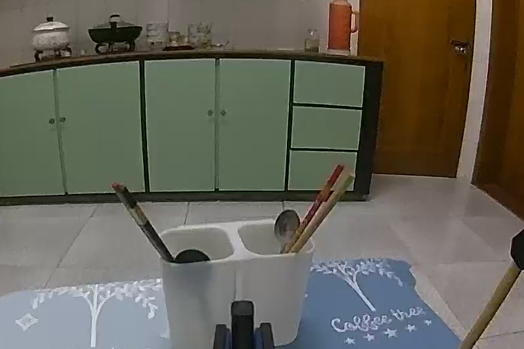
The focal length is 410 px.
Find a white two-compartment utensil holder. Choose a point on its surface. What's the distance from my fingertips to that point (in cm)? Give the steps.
Where the fingertips would meet: at (240, 336), depth ≈ 13.1 cm
White two-compartment utensil holder: at (246, 269), depth ≈ 38.0 cm
Forward = object depth − fingertip depth = 38.0 − 13.1 = 24.9 cm
Right of the fingertips ≈ 0.6 cm
Down from the fingertips ≈ 0.2 cm
Total distance = √(forward² + right² + down²) = √(24.9² + 0.6² + 0.2²) = 24.9 cm
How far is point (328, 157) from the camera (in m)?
2.085
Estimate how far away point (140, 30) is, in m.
1.992
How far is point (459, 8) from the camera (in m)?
2.199
